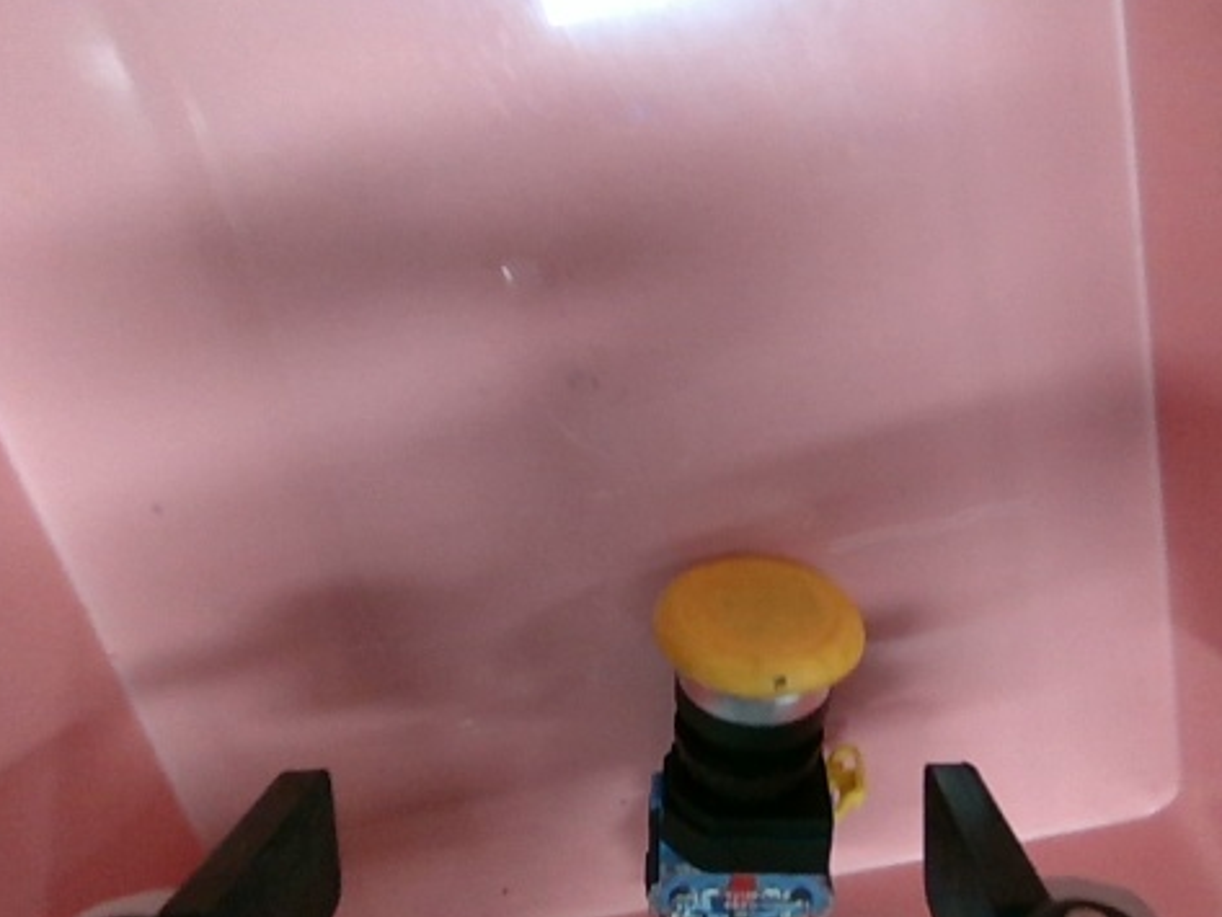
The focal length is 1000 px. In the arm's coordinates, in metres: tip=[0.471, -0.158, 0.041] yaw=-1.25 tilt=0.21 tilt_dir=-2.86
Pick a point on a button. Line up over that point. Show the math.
Button: pixel (750, 771)
Where the gripper would land: (646, 630)
Offset right in the image: about 0.021 m
Offset up in the image: about -0.013 m
Image right, in the arm's axes = (cos(yaw), sin(yaw)) = (cos(-1.25), sin(-1.25)) = (0.315, -0.949)
Image up, in the arm's axes = (-sin(yaw), cos(yaw)) = (0.949, 0.315)
Move = offset right * image right + offset up * image up = 0.021 * (0.315, -0.949) + (-0.013) * (0.949, 0.315) = (-0.006, -0.024) m
New position = tip + move = (0.471, -0.158) + (-0.006, -0.024) = (0.465, -0.182) m
Distance to move = sqrt((-0.006)^2 + (-0.024)^2) = 0.025 m
Already lined up (within 0.02 m)? 0.025 >= 0.02, so no
